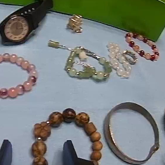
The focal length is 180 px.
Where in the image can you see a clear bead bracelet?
(118,59)

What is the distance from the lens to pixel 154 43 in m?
0.299

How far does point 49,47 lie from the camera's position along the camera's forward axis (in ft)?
0.664

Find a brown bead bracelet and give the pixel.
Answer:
(63, 148)

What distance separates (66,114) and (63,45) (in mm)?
98

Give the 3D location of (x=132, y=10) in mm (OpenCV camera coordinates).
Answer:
(82, -110, 259)

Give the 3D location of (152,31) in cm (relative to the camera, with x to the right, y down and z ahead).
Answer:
(12.3, -8.6, 28.6)

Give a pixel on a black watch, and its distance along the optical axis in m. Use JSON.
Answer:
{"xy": [22, 24], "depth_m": 0.183}

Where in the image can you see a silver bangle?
(130, 133)

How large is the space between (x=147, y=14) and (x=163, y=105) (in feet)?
0.479

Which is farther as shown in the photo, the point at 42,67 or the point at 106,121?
the point at 42,67

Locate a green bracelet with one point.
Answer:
(86, 65)

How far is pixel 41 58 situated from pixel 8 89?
0.057 metres

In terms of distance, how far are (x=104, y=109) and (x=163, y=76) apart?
127mm

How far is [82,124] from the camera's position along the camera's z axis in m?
0.146

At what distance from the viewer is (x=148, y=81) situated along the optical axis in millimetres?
220

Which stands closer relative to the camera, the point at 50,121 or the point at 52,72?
the point at 50,121

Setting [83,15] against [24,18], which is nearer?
[24,18]

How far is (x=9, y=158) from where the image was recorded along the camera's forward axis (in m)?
0.102

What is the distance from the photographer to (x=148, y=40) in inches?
11.57

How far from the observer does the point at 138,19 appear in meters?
0.270

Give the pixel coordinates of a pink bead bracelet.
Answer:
(5,74)

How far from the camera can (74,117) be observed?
0.476ft
